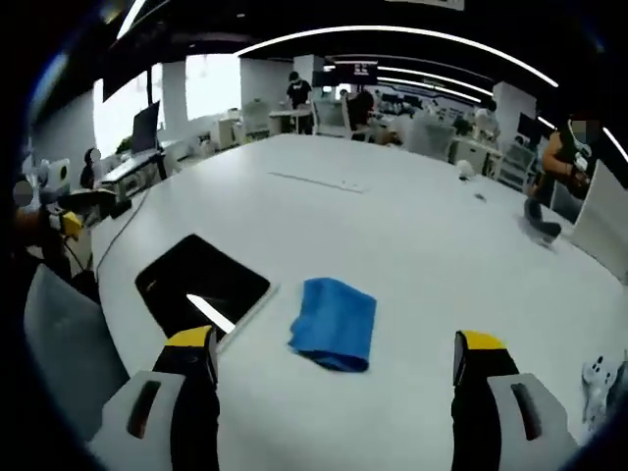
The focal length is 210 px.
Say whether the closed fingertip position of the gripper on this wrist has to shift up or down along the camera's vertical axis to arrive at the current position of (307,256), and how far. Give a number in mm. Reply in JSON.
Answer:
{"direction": "up", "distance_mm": 29}

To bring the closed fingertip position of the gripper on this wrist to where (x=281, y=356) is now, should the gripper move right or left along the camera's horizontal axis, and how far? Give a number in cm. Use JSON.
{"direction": "left", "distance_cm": 6.1}

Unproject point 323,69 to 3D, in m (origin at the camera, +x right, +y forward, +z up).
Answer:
(-0.125, 4.955, 5.449)

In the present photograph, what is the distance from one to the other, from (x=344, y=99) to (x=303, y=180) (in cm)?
160.1

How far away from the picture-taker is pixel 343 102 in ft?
5.425

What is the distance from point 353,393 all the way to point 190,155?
5539mm

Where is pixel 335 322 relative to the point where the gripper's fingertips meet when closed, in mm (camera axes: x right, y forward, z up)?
(-3, 81, -32)

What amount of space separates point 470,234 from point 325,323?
1.247ft

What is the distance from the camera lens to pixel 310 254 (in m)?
0.322

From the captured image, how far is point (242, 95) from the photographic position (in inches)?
169.81

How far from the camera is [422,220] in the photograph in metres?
0.414

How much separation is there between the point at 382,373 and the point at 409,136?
6.737 feet

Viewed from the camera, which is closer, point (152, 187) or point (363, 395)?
point (363, 395)

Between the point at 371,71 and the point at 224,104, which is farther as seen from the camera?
the point at 224,104

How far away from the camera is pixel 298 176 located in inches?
22.93

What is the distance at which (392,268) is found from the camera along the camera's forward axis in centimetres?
30.2

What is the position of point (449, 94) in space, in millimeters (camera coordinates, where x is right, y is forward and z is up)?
(3225, 3725, 3819)

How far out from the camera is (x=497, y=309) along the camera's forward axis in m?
0.227

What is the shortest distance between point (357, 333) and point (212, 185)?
0.569 meters

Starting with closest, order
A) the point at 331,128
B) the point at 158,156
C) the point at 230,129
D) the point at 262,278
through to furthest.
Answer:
the point at 262,278
the point at 158,156
the point at 331,128
the point at 230,129

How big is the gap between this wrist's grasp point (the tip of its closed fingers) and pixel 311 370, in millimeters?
100

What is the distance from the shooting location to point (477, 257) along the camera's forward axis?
0.322 metres

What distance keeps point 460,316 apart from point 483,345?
195 millimetres

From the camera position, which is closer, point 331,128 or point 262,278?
point 262,278

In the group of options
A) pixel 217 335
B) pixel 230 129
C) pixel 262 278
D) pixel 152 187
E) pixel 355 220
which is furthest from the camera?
pixel 230 129

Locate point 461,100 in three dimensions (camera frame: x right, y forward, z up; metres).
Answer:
(3.487, 3.604, 3.615)

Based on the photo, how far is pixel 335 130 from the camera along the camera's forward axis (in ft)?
6.383
